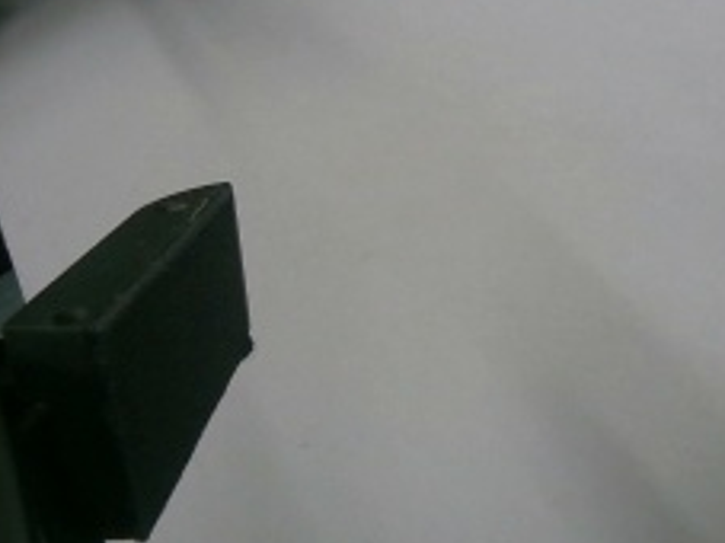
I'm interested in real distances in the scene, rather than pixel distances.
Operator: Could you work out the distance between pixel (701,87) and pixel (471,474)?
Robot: 14.1 centimetres
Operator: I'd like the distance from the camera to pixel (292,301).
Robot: 22.2 centimetres
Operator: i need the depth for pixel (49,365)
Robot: 7.1 centimetres
